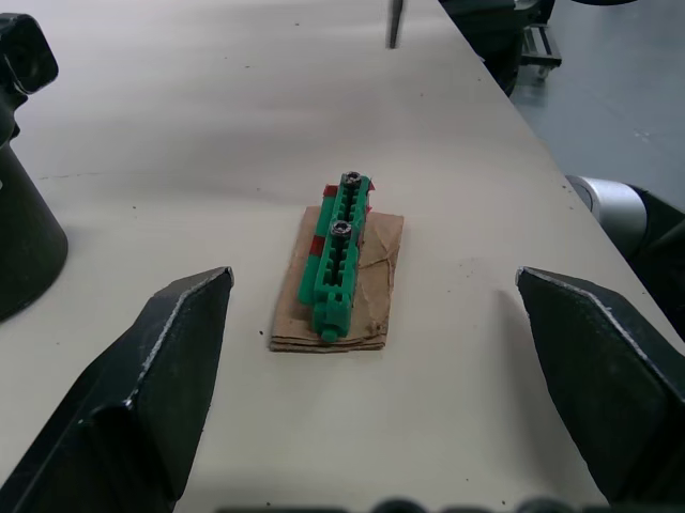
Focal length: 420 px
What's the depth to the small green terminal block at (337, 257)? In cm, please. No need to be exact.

About 10 centimeters.

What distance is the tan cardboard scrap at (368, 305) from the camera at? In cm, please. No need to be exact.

About 10 centimeters.

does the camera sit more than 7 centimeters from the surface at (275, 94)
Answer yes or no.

Yes.

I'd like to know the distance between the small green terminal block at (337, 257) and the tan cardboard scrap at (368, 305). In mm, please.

About 14 millimeters.

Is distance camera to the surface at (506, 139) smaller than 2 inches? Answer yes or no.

No.

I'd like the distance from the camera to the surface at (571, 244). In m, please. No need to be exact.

About 0.12 meters.

